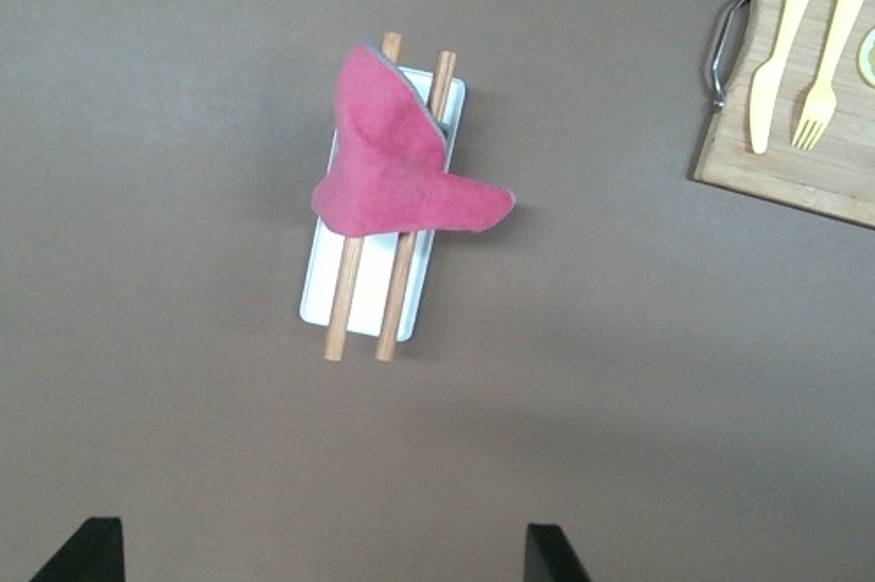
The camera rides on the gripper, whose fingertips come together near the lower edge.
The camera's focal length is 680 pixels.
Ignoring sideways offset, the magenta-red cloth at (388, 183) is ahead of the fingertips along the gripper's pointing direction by 333 millimeters.
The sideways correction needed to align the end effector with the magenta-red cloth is 24 millimeters to the right.
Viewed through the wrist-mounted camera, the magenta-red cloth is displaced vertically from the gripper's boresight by 120 millimeters up.
